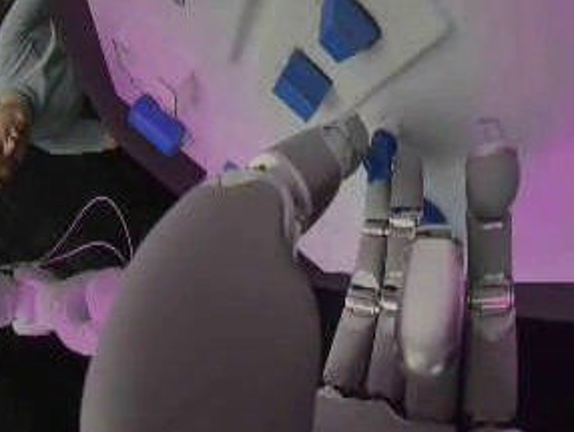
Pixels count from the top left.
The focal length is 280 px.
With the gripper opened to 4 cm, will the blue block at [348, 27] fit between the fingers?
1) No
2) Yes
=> 2) Yes
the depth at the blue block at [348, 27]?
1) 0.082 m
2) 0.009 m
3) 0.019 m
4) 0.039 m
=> 1) 0.082 m
